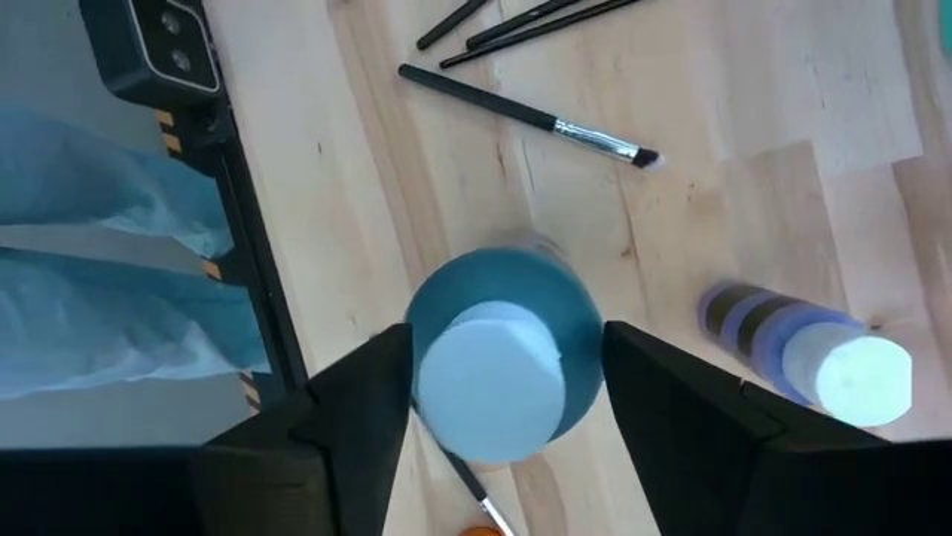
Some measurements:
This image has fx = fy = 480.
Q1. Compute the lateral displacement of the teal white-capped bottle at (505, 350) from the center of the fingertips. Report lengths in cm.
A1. Left by 0.5 centimetres.

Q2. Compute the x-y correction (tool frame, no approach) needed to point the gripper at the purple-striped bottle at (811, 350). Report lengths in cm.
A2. Right by 9.2 centimetres / down by 2.0 centimetres.

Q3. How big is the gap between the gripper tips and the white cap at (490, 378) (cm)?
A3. 2.3 centimetres.

